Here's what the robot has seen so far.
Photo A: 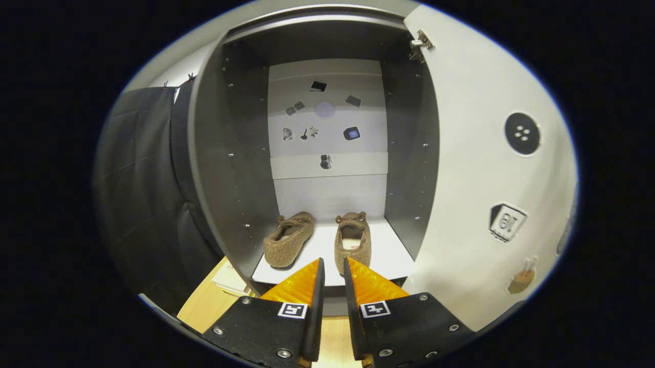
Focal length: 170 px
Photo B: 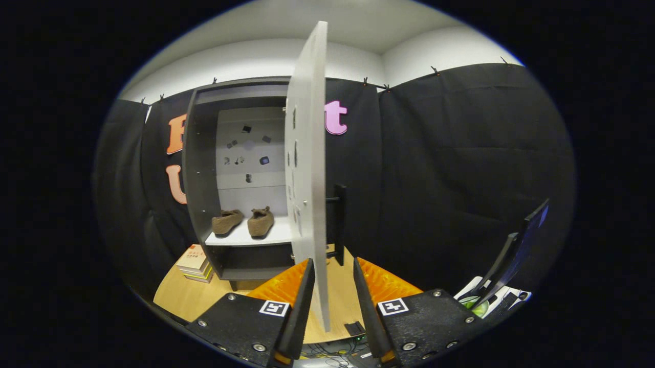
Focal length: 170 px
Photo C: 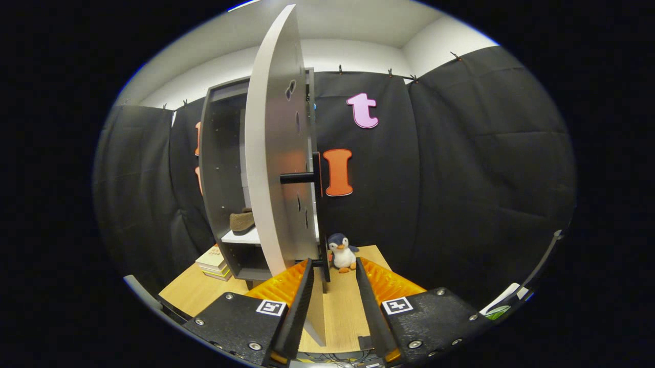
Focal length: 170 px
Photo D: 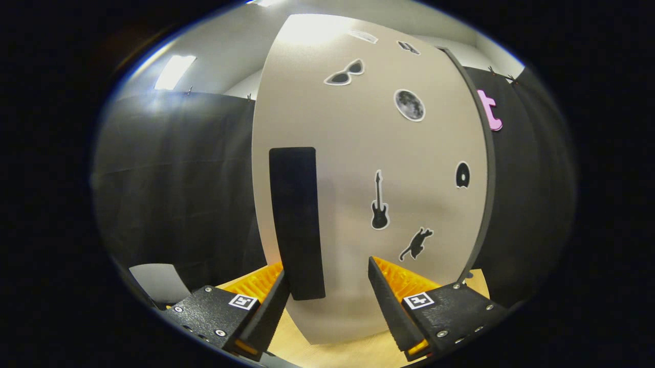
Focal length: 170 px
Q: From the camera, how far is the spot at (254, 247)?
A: 986 mm.
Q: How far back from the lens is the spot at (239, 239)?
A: 912 mm.
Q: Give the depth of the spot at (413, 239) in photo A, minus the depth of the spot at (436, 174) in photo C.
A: -456 mm.
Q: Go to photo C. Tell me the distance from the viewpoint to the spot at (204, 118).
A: 370 mm.
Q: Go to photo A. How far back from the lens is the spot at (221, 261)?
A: 601 mm.
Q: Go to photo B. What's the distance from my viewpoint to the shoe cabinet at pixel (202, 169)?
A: 482 mm.
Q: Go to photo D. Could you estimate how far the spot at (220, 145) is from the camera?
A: 824 mm.
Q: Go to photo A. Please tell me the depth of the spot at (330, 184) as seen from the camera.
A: 480 mm.
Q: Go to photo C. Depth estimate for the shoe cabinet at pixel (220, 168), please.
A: 507 mm.
